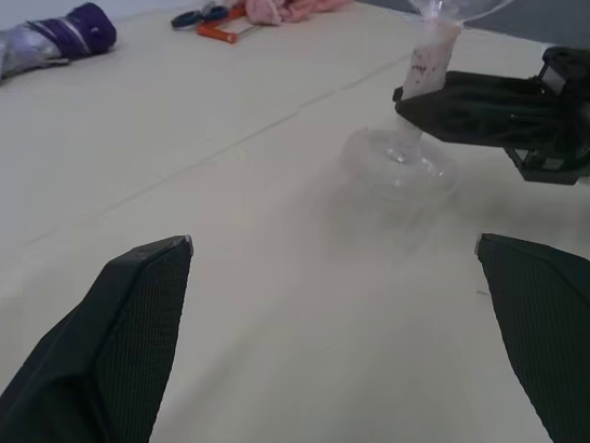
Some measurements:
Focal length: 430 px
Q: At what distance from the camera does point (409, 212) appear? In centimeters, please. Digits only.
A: 29.4
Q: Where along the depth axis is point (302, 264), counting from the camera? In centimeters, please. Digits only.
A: 25.6
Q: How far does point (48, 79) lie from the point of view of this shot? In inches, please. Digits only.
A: 18.4
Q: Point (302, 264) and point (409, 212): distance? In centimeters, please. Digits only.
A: 9.0
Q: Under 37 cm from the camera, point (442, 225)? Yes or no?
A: yes
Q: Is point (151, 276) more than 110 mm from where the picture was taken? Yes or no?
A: no
